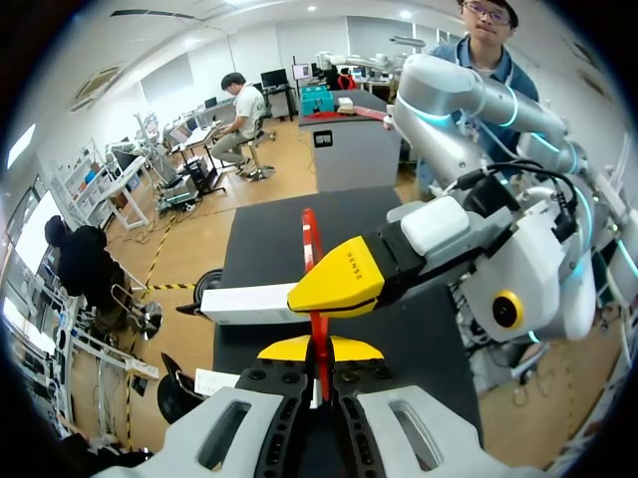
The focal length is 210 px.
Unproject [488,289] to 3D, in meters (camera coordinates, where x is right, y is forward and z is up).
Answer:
(0.110, 0.107, -0.029)

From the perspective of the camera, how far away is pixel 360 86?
3535 millimetres

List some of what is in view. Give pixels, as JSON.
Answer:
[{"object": "red tape", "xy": [310, 239]}]

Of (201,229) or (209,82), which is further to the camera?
(209,82)

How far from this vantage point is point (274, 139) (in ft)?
10.848

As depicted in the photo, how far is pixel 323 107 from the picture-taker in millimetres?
1546

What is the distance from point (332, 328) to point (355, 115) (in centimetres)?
173.2

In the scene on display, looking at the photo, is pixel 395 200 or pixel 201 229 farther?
pixel 201 229

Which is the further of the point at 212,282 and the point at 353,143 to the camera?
the point at 353,143

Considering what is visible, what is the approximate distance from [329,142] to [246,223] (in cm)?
120.5

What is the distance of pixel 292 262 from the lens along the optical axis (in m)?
0.663

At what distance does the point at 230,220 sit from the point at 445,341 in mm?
2114

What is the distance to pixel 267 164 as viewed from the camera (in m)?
2.726

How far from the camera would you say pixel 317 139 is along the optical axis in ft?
5.300

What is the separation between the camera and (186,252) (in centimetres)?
180.4

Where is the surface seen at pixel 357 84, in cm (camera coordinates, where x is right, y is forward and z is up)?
(71.6, 349.3, 346.5)

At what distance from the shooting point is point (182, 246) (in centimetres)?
186.3

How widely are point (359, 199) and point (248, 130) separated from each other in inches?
66.83
